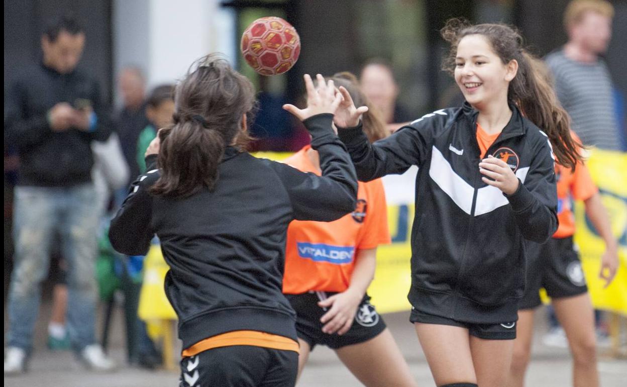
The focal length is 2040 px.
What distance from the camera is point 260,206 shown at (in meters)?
6.88

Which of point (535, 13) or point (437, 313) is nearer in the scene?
point (437, 313)

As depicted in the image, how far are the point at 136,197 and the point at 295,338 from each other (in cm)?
74

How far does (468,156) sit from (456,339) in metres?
0.74

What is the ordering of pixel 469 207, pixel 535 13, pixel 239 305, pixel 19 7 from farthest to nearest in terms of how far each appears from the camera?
1. pixel 535 13
2. pixel 19 7
3. pixel 469 207
4. pixel 239 305

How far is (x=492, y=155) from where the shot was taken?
320 inches

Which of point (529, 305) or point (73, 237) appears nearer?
point (529, 305)

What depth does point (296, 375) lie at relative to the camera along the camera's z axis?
7.02m

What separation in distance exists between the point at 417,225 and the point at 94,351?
251 inches

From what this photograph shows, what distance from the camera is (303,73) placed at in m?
28.2

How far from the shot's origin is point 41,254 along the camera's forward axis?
1402 cm

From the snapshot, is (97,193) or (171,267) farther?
(97,193)

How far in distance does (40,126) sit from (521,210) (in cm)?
680

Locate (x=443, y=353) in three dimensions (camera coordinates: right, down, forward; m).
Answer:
(0.51, 0.63, 8.03)

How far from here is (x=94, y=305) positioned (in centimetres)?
1445

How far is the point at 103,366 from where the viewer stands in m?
14.2

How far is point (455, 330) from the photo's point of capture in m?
8.09

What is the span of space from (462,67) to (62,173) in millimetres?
6163

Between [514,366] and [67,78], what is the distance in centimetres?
470

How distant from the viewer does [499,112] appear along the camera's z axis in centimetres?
837

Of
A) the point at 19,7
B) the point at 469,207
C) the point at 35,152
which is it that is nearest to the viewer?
the point at 469,207

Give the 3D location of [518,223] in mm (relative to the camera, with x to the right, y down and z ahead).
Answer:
(774, 113, 7684)

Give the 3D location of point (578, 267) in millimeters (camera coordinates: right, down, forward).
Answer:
(1487, 416, 11453)
